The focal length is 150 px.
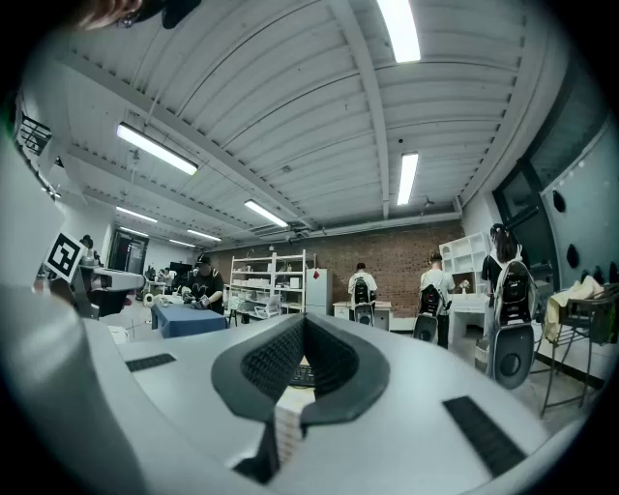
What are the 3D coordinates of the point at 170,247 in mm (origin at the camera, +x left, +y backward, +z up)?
(5806, -4915, -218)

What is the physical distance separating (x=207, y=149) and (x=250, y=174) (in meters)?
0.764

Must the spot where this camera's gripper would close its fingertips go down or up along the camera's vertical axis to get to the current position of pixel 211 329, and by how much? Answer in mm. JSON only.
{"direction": "down", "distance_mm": 827}

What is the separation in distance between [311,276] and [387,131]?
3.065 meters

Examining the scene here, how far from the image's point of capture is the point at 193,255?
5.797 metres

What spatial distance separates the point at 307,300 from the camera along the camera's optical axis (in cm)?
331.8

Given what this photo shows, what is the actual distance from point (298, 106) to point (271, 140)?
0.577 metres

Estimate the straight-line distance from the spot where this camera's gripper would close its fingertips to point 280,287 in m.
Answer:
3.962

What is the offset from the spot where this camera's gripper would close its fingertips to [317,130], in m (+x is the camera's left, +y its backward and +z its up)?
(-0.136, -1.385, 1.400)

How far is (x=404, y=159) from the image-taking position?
137.5 centimetres

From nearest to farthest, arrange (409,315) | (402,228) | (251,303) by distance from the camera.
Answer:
(409,315)
(402,228)
(251,303)

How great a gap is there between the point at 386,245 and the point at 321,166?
8.033 feet

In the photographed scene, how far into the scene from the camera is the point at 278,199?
278.6 centimetres

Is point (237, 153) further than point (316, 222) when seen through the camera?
No

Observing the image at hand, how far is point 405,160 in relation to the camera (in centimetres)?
139.7

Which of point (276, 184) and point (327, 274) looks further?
point (327, 274)

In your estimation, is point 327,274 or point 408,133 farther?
point 327,274

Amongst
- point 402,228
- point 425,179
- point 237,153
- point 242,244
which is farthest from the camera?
point 242,244

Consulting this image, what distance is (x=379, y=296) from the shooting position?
10.251 ft

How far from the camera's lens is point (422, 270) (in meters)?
2.800

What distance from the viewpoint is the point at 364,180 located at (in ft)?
7.657

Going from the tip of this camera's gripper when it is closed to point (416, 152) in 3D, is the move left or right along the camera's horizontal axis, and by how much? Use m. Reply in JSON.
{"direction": "right", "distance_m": 1.243}

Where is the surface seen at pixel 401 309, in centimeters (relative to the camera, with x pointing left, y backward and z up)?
(-214.8, -280.9, -151.9)

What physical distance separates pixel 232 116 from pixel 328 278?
3396mm

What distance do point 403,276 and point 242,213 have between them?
4.296 m

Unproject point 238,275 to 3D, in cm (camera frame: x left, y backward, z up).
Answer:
(250.9, -501.7, -118.0)

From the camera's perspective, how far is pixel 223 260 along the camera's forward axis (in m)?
5.981
